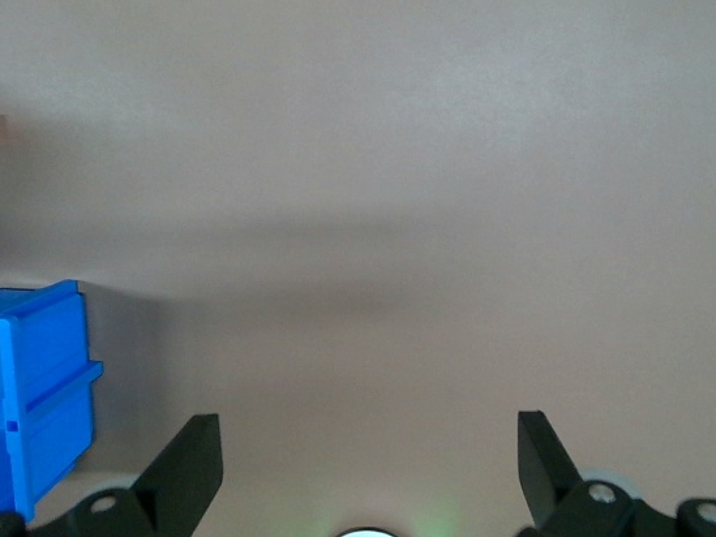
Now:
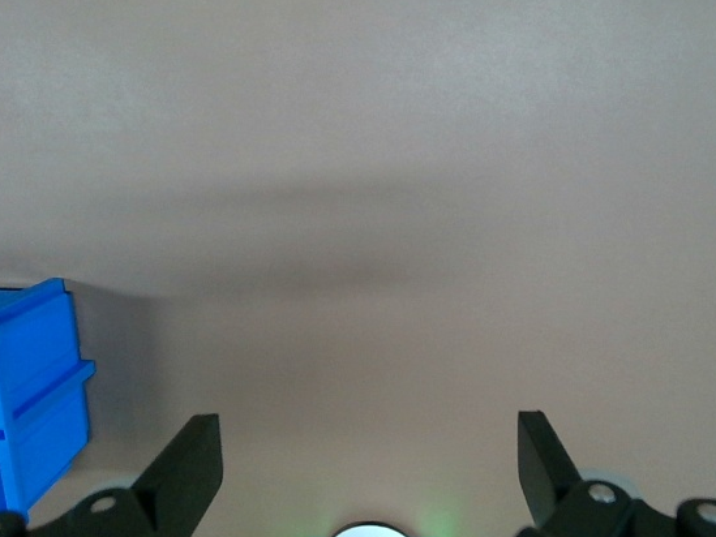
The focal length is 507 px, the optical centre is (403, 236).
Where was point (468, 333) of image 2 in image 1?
[466, 338]
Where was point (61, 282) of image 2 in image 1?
[75, 283]
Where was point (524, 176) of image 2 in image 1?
[520, 188]
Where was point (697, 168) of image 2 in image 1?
[682, 183]
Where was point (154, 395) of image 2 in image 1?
[159, 397]
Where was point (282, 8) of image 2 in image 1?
[296, 29]
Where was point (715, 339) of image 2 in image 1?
[702, 347]
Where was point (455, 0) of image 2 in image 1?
[457, 24]
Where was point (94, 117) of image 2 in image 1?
[115, 127]
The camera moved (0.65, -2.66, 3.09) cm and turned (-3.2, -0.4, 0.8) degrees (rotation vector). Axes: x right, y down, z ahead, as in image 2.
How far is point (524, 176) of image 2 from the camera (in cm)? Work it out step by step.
Match in image 1: (520, 188)
Lens distortion: small
With the camera's turn undone = (520, 188) rotated by (3.2, 0.4, -0.8) degrees = (524, 157)
Disparity in y = 157 - 176 = -19 px
Pixels from centre = 157 - 236 = -79 px
Depth = (focal length * move down - pixels from centre * move ahead) / disparity = (507 * (-2.66) - (-79) * 3.09) / (-19) = (-1348.62 - (-244.11)) / (-19) = -1104.51 / (-19) = 58.1 cm
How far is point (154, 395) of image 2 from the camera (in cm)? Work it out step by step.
Match in image 1: (159, 397)
Lens distortion: small
With the camera's turn undone = (159, 397) rotated by (3.2, 0.4, -0.8) degrees = (169, 369)
Disparity in y = 369 - 395 = -26 px
Pixels from centre = 369 - 236 = 133 px
Depth = (focal length * move down - pixels from centre * move ahead) / disparity = (507 * (-2.66) - 133 * 3.09) / (-26) = (-1348.62 - 410.97) / (-26) = -1759.59 / (-26) = 67.7 cm
